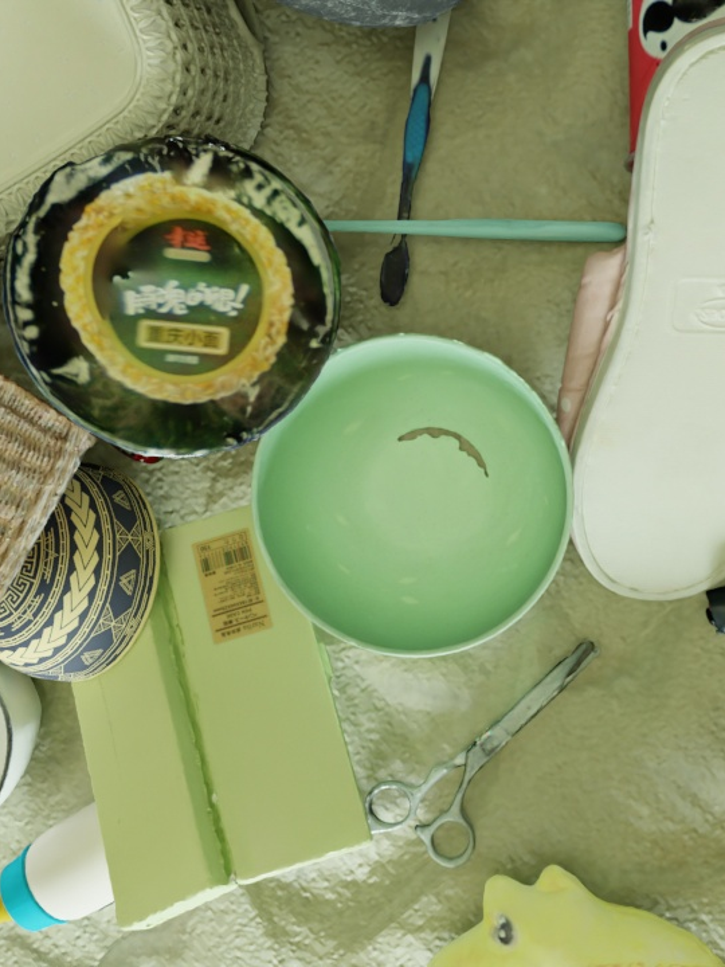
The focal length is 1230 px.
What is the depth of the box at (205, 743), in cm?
60.9
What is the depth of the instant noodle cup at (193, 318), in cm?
56.2
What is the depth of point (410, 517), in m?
0.56
